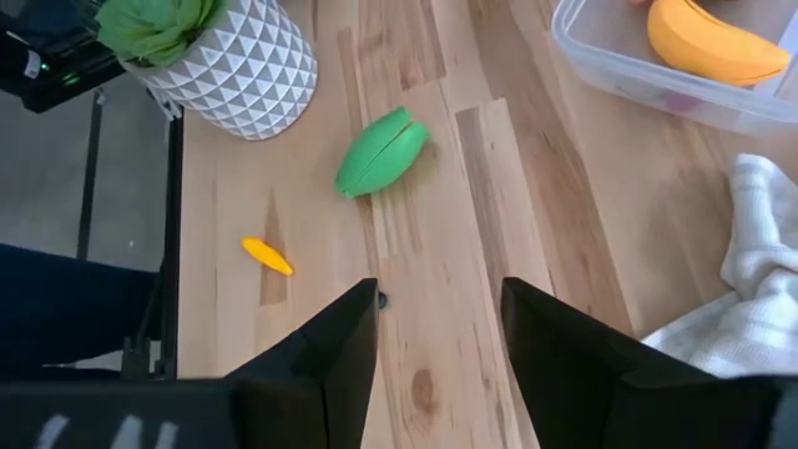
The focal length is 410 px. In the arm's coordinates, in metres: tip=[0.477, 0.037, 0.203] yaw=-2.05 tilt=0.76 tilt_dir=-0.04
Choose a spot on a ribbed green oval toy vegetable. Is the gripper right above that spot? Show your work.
Ribbed green oval toy vegetable: at (387, 149)
Where the gripper would land: (526, 331)
Error right in the image: about -0.090 m
Error up in the image: about 0.137 m
Image right, in the arm's axes = (cos(yaw), sin(yaw)) = (cos(-2.05), sin(-2.05)) = (-0.461, -0.887)
Image up, in the arm's axes = (-sin(yaw), cos(yaw)) = (0.887, -0.461)
Move = error right * image right + error up * image up = -0.090 * (-0.461, -0.887) + 0.137 * (0.887, -0.461) = (0.163, 0.017) m
New position = tip + move = (0.477, 0.037) + (0.163, 0.017) = (0.640, 0.054) m
Length of the move = sqrt(0.163^2 + 0.017^2) = 0.164 m
Lined up (within 0.02 m)? 0.164 >= 0.02, so no
